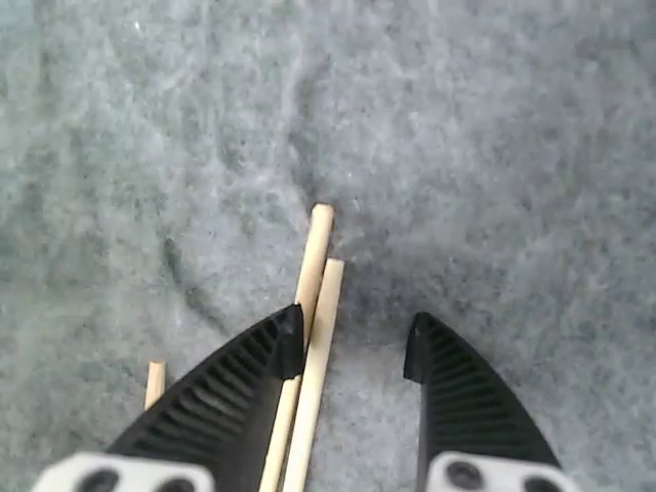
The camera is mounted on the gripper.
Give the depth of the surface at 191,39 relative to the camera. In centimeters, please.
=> around 12.2cm
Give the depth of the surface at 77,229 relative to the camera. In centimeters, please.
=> around 13.4cm
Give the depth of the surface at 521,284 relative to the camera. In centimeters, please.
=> around 11.5cm
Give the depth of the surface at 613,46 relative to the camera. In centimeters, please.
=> around 10.6cm
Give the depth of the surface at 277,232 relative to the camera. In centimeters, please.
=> around 12.4cm
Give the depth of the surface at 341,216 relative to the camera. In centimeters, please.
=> around 12.0cm
